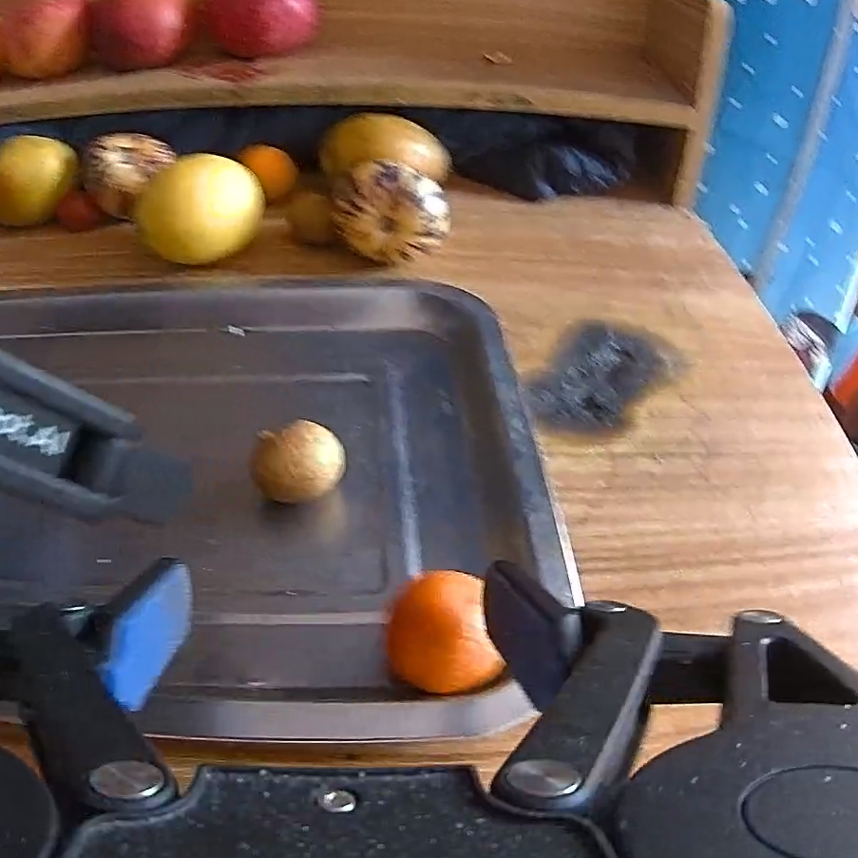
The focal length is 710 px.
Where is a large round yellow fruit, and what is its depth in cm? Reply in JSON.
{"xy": [198, 213], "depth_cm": 32.2}
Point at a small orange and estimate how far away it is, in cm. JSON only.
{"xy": [441, 651], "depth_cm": 17.1}
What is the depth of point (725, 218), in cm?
50.5
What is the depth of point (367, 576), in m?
0.21
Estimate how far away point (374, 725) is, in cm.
16.3
